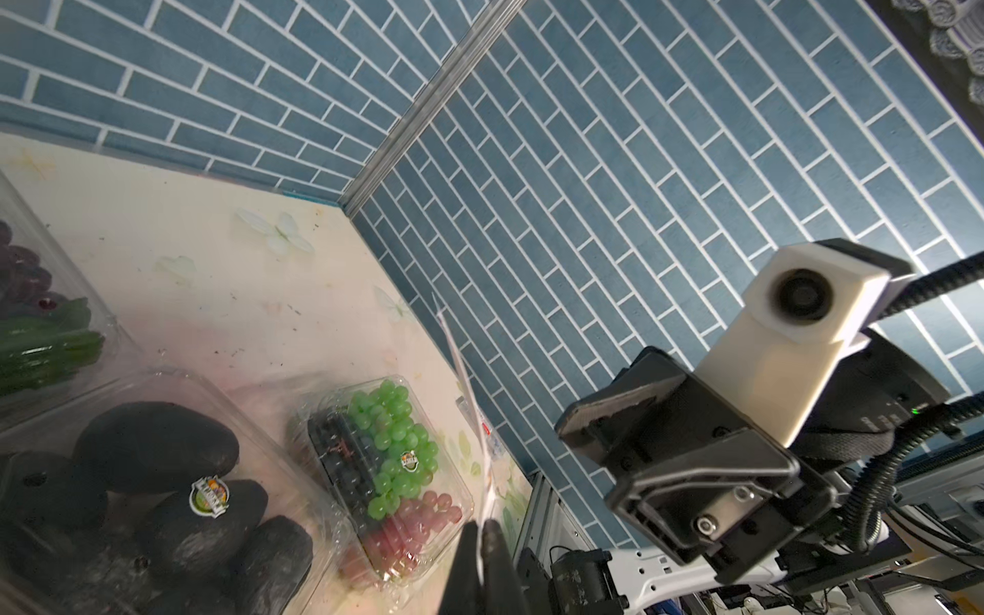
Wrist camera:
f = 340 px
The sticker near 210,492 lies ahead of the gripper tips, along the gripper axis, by 9 cm.
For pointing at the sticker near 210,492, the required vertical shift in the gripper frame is down.
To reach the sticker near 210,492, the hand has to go left.
